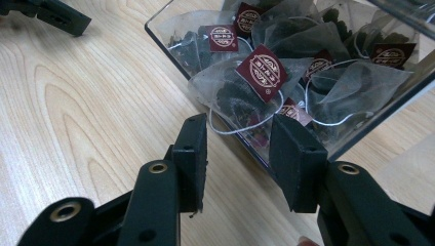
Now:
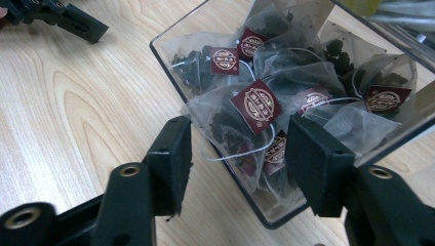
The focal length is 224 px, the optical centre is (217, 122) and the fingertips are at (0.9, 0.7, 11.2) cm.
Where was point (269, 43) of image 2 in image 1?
[266, 16]
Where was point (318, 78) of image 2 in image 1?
[321, 42]
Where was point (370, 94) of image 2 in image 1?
[375, 54]
